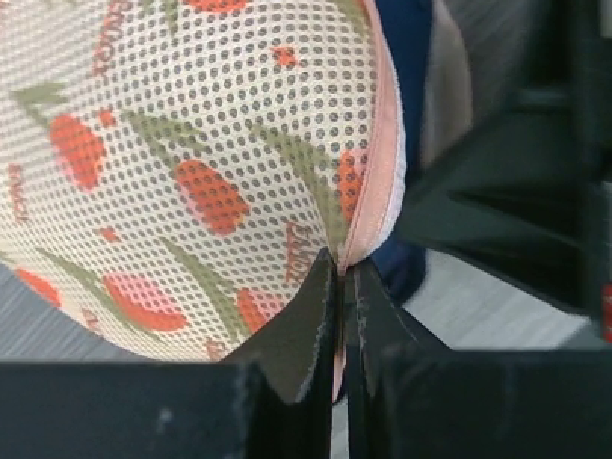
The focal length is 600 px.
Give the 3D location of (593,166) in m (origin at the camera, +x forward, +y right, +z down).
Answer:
(0.127, 0.064, -0.014)

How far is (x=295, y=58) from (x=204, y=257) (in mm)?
59

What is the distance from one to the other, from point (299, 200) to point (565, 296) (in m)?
0.08

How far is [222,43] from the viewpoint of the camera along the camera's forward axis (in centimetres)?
14.9

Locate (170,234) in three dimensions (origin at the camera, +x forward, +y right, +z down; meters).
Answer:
(0.167, -0.037, 0.001)

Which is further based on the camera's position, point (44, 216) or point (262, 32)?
point (44, 216)

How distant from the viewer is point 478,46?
221 millimetres

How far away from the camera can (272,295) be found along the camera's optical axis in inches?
6.32

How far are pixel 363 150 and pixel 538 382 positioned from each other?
0.11 meters

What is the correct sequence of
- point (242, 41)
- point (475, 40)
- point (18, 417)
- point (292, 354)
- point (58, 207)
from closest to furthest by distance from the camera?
point (18, 417)
point (292, 354)
point (242, 41)
point (58, 207)
point (475, 40)

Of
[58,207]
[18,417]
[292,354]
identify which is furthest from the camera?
[58,207]

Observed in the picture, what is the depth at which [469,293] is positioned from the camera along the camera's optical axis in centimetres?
24.3

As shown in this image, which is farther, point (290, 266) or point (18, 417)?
point (290, 266)

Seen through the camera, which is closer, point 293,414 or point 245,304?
point 293,414

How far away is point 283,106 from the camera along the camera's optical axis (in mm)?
143

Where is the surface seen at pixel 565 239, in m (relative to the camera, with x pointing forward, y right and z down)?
(0.153, 0.069, 0.003)

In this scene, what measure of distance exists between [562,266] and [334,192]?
0.249 ft

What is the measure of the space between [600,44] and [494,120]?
39 millimetres

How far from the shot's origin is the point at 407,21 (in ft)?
0.55

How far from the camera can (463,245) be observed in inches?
7.37

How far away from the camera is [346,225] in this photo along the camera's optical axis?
0.450ft

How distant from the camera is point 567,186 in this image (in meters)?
0.15

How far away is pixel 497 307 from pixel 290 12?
0.507 ft
